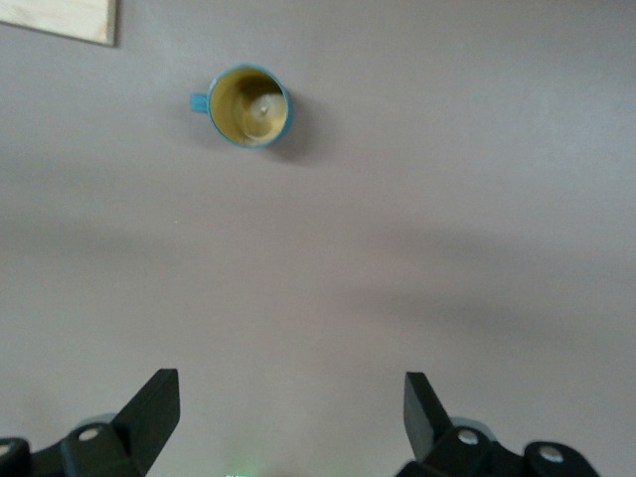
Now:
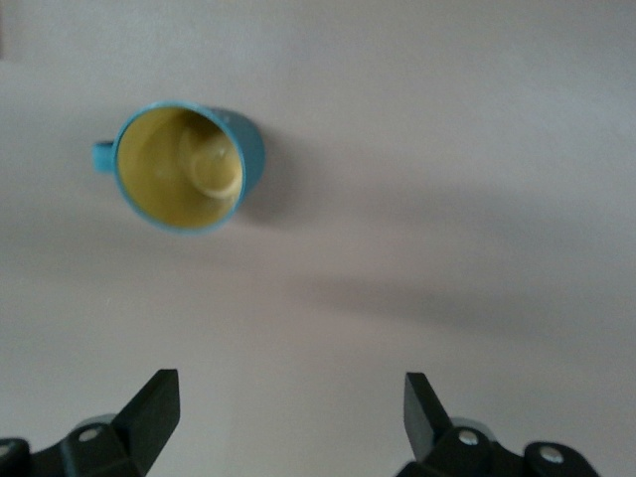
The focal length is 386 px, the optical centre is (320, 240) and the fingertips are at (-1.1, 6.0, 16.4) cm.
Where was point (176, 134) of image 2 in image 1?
[235, 95]
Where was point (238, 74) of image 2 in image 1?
[276, 56]
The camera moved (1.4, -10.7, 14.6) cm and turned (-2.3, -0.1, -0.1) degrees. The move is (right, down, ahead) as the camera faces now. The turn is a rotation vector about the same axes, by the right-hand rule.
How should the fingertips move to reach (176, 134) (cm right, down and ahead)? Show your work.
In image 1: (235, 95)
Lens distortion: small
Corrected for the turn = (235, 95) rotated by (2.3, 0.1, 0.1) degrees = (235, 77)
Shift in x = 235 − 176 = 59 px
Pixels from centre = 235 − 320 = -85 px
Depth = (focal length × move right − pixels from centre × move ahead) ÷ shift = (386 × 1.4 − (-85) × 14.6) ÷ 59 = (540.4 − (-1241)) ÷ 59 = 1781.4 ÷ 59 = 30.2 cm
Right of the camera = (x − centre x) × depth ÷ focal length = (176 − 320) × 30.2 ÷ 386 = -11.3 cm
Down from the camera = (y − centre y) × depth ÷ focal length = (134 − 240) × 30.2 ÷ 386 = -8.3 cm
Offset = (right, down, depth) − fingertips = (-11.3, -8.3, 30.2) − (-1.1, 6.0, 16.4) = (-10.2, -14.3, 13.8) cm
Is that point where the fingertips would close? no
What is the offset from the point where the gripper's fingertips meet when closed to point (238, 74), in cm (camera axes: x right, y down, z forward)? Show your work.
In image 1: (276, 56)
Lens distortion: small
Corrected for the turn = (276, 56) rotated by (2.3, 0.1, 0.1) degrees = (276, 37)
Shift in x = 276 − 238 = 38 px
Pixels from centre = 276 − 320 = -44 px
Depth = (focal length × move right − pixels from centre × move ahead) ÷ shift = (386 × 1.4 − (-44) × 14.6) ÷ 38 = (540.4 − (-642.4)) ÷ 38 = 1182.8 ÷ 38 = 31.1 cm
Right of the camera ≈ -6.7 cm
Down from the camera ≈ -13.5 cm
Offset = (right, down, depth) − fingertips = (-6.7, -13.5, 31.1) − (-1.1, 6.0, 16.4) = (-5.6, -19.5, 14.7) cm
Is that point where the fingertips would close? no
